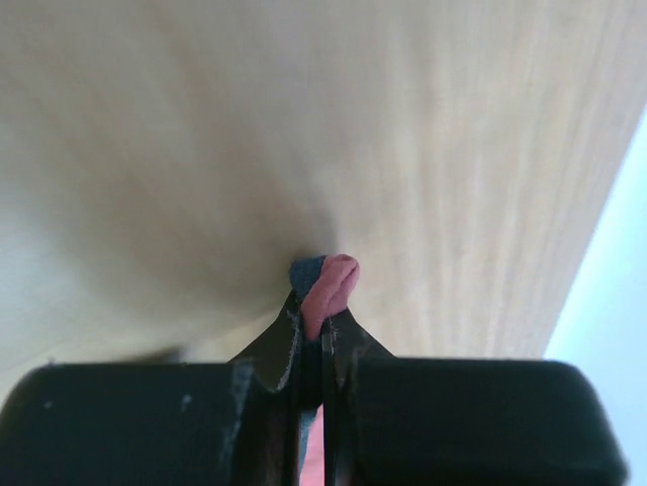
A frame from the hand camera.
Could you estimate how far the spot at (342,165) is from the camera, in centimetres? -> 12.9 centimetres
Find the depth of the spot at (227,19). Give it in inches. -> 3.4 inches
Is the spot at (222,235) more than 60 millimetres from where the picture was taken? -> Yes
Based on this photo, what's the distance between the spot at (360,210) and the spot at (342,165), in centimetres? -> 2.2 centimetres
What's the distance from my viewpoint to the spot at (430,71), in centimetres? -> 12.6 centimetres
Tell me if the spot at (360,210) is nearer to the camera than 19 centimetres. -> Yes
